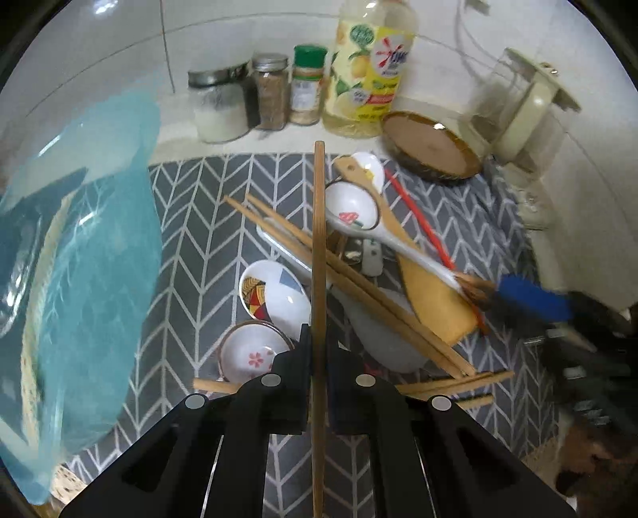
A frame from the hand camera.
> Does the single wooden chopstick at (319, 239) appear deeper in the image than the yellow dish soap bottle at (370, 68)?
no
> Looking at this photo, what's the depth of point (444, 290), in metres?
It's 0.177 metres away.
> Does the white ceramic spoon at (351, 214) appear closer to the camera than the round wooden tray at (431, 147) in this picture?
yes
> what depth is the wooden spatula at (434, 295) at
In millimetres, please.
The depth is 177 millimetres.
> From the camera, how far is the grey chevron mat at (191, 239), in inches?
The grey chevron mat at (191, 239) sits about 7.5 inches away.
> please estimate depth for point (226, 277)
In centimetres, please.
Estimated at 18.2 centimetres.
